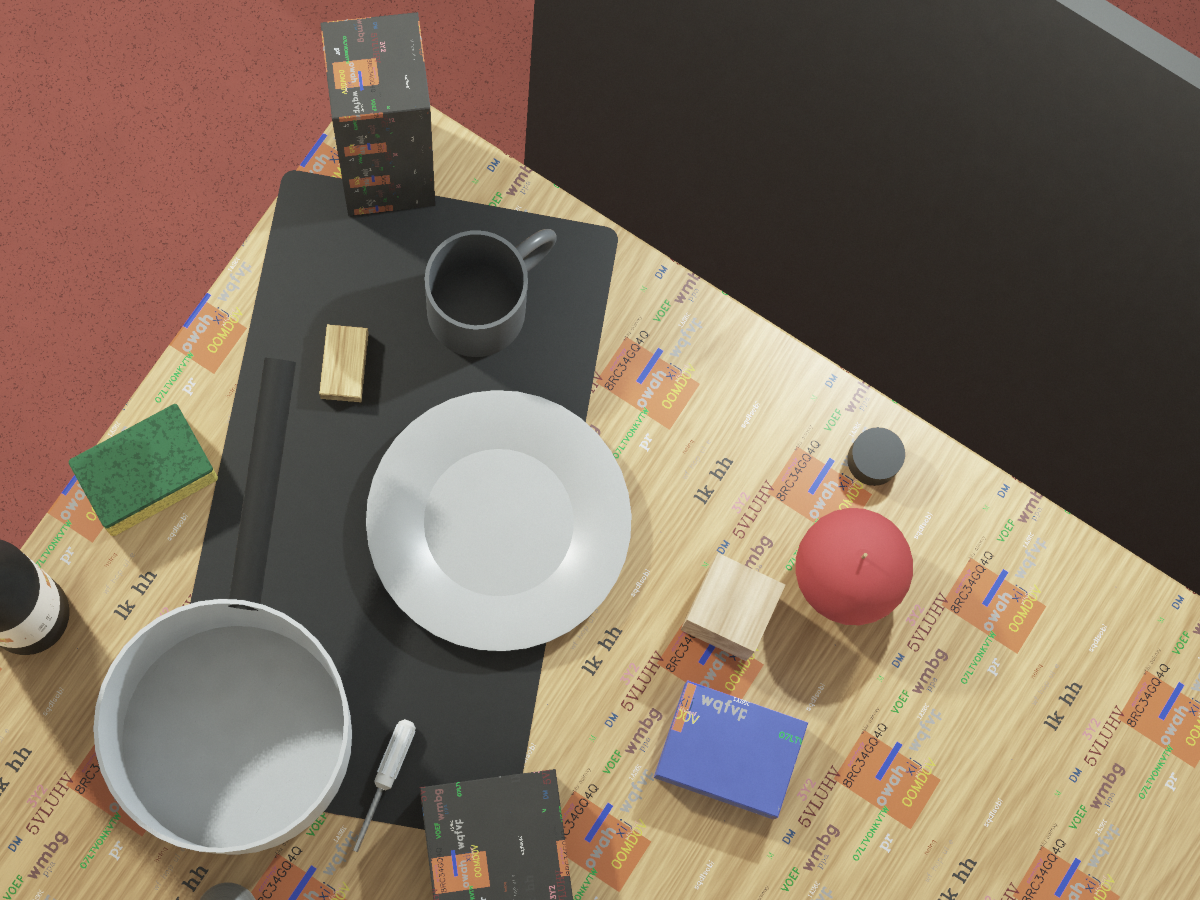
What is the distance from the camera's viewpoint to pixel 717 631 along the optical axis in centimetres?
160.4

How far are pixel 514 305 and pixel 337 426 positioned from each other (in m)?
0.159

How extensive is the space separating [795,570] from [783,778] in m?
0.148

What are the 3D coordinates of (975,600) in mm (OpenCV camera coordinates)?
(276, 111, 1673)

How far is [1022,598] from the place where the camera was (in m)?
1.675

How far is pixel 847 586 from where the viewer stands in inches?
62.83

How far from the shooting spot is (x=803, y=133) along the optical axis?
2.066 meters

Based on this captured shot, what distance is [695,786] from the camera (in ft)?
5.269

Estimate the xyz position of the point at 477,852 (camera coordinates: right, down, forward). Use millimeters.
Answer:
(-85, 278, 1572)

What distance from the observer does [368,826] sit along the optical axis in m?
1.606

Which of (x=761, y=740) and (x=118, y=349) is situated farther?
(x=118, y=349)

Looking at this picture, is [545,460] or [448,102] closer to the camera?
[545,460]

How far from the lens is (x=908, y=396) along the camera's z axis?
2.535 metres

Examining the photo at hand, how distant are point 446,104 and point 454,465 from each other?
1.113 metres

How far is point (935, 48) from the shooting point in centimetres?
177.1

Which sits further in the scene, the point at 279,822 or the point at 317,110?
the point at 317,110

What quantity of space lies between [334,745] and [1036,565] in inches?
20.85
